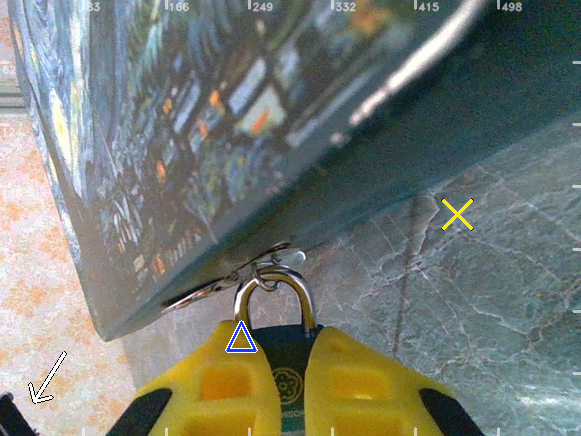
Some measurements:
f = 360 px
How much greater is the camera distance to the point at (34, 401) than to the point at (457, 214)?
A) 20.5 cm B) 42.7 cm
B
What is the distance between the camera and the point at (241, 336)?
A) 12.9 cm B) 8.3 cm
B
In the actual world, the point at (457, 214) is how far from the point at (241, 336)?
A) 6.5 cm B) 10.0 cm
A
